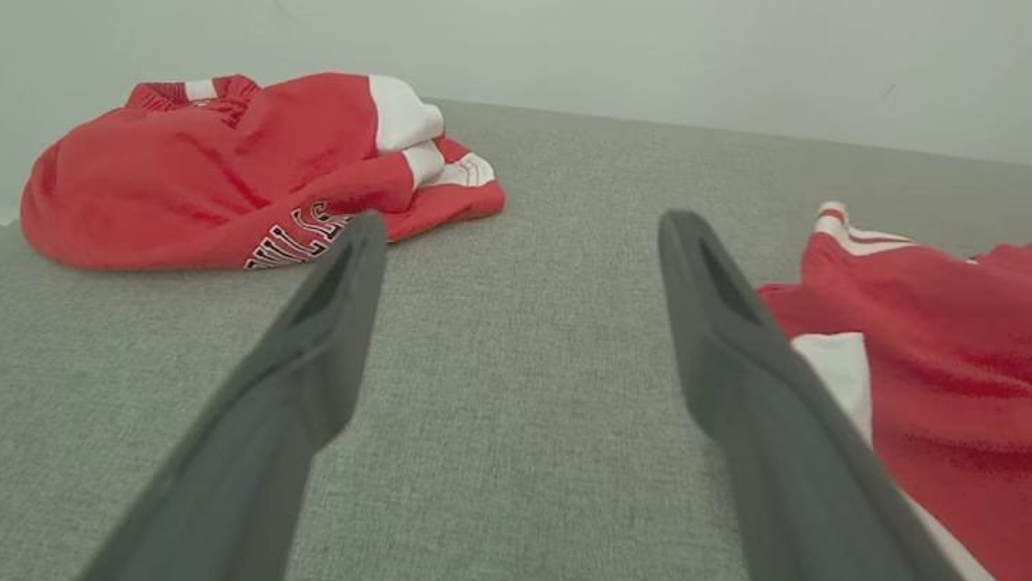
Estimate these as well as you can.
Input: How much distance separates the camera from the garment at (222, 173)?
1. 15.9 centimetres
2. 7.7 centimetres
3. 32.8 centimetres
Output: 3. 32.8 centimetres
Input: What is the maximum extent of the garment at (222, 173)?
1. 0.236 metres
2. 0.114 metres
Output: 1. 0.236 metres
